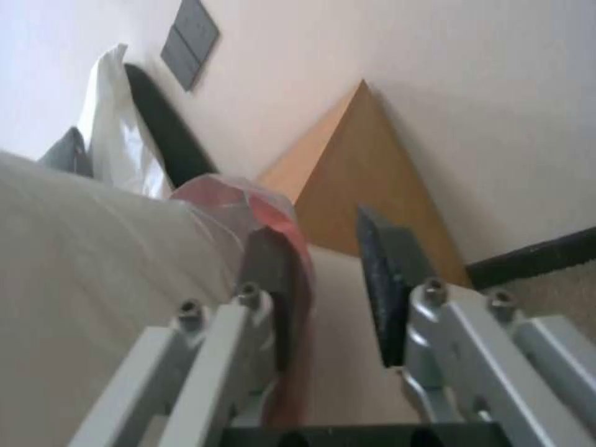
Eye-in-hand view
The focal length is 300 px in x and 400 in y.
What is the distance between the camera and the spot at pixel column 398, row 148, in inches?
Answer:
about 22.9in
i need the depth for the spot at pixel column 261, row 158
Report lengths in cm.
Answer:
about 77.4cm
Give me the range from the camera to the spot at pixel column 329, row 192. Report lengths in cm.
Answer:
about 41.4cm
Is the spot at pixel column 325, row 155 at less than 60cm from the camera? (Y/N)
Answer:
Y
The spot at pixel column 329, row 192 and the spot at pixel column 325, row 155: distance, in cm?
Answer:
about 4.2cm
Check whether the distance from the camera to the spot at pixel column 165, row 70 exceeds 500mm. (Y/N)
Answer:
Y
